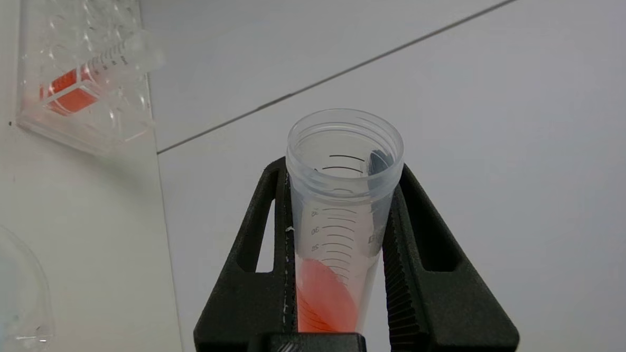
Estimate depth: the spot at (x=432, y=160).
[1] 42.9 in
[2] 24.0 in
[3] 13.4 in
3
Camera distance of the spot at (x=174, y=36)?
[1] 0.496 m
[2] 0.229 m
1
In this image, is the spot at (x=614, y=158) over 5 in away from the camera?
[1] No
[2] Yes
2
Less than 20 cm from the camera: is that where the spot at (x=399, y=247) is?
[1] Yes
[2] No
1
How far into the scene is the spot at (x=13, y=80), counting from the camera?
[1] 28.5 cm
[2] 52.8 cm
1
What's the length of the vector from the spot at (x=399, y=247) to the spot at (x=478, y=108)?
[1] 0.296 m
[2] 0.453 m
1
